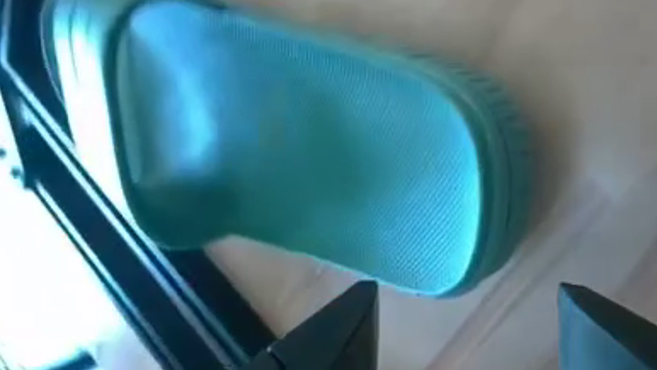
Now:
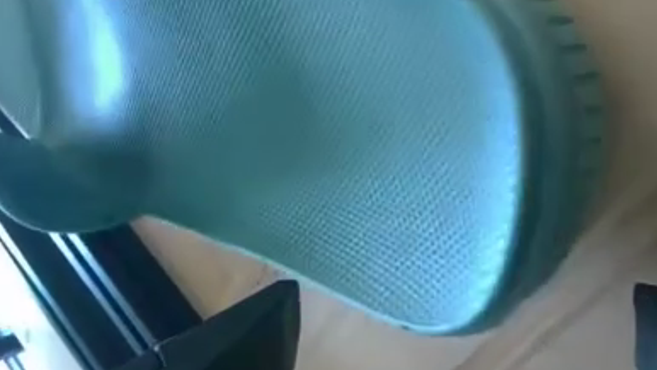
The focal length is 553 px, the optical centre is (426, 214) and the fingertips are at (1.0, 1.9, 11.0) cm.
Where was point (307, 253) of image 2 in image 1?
[347, 251]
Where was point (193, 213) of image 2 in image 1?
[268, 231]
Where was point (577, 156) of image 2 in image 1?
[517, 180]
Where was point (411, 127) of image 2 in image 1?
[413, 166]
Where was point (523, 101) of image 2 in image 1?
[482, 154]
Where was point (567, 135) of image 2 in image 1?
[509, 168]
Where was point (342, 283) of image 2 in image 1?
[377, 272]
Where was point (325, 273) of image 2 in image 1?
[360, 263]
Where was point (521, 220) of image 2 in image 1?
[483, 227]
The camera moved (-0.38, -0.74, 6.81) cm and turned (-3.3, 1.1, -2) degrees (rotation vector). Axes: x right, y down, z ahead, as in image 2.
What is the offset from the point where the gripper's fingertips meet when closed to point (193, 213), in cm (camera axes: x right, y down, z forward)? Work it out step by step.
Same point in image 1: (268, 231)
Lens distortion: small
Without the rotation = (268, 231) rotated by (3.3, -1.1, 2) degrees = (256, 193)
Shift in x = 256 − 193 = 63 px
Pixels from centre = 256 − 426 = -170 px
Depth = (focal length × move right − pixels from centre × move ahead) ÷ shift = (553 × (-0.38) − (-170) × 6.81) ÷ 63 = (-210.14 − (-1157.7)) ÷ 63 = 947.56 ÷ 63 = 15.0 cm
Right of the camera = (x − centre x) × depth ÷ focal length = (193 − 426) × 15.0 ÷ 553 = -6.3 cm
Down from the camera = (y − centre y) × depth ÷ focal length = (213 − 214) × 15.0 ÷ 553 = 0.0 cm
From the fingertips = (right, down, depth) − fingertips = (-6.3, 0.0, 15.0) − (1.0, 1.9, 11.0) = (-7.3, -1.9, 4.0) cm
Between the fingers? no
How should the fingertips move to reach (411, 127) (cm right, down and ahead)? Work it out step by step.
Same point in image 1: (413, 166)
Lens distortion: small
Without the rotation = (413, 166) rotated by (3.3, -1.1, 2) degrees = (405, 133)
Shift in x = 405 − 411 = -6 px, too small to triangulate
Estimated depth ≈ 11.3 cm
Right of the camera = (x − centre x) × depth ÷ focal length = (411 − 426) × 11.3 ÷ 553 = -0.3 cm
Down from the camera = (y − centre y) × depth ÷ focal length = (127 − 214) × 11.3 ÷ 553 = -1.8 cm
From the fingertips = (right, down, depth) − fingertips = (-0.3, -1.8, 11.3) − (1.0, 1.9, 11.0) = (-1.3, -3.7, 0.3) cm
Between the fingers? no
